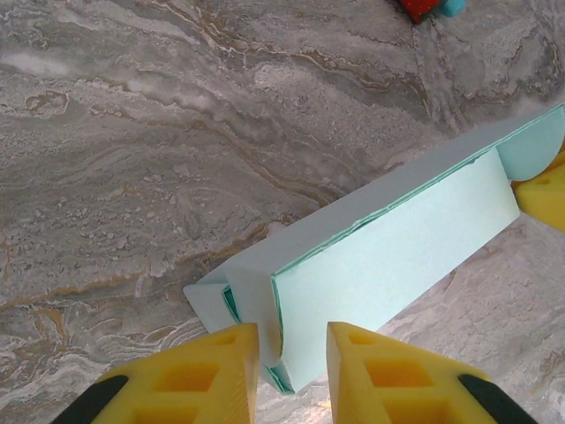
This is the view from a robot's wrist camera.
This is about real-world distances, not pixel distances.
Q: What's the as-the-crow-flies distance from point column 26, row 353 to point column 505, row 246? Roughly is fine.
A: 358mm
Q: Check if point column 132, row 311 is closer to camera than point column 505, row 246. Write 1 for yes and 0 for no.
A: 1
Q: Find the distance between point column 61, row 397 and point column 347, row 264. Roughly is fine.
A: 161mm
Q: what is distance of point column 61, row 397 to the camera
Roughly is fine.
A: 171mm
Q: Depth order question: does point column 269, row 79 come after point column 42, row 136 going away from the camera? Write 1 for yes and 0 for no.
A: 1
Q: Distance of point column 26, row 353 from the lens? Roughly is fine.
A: 170mm
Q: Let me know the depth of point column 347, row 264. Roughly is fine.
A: 119mm
